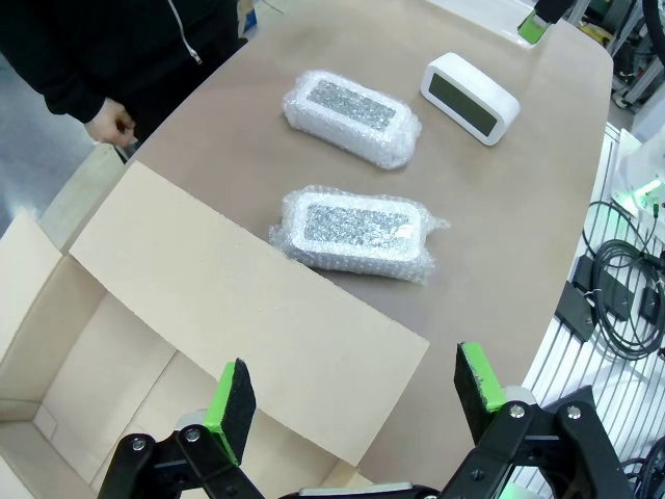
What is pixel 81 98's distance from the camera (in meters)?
0.491

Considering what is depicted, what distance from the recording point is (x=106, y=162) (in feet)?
4.210

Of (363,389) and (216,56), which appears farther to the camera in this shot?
(216,56)

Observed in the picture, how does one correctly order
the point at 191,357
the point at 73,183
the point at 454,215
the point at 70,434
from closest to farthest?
the point at 191,357 < the point at 70,434 < the point at 454,215 < the point at 73,183

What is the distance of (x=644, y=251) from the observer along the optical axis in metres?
0.572

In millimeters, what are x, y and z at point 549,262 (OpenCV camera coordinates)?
(351, 8, 517)

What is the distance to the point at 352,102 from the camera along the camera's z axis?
468 millimetres

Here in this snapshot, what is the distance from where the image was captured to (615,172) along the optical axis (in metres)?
0.618

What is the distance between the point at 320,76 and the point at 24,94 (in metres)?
2.021

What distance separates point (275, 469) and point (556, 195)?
0.606 meters

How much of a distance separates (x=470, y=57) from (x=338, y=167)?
0.414 metres

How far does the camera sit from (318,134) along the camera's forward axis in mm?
502

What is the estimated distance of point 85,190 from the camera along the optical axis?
123.5 centimetres

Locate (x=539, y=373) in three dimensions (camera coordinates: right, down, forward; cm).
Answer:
(39.1, 21.1, 58.5)

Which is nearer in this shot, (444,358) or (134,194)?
(134,194)

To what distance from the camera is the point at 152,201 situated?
13.73 inches

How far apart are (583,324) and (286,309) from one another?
0.543 metres
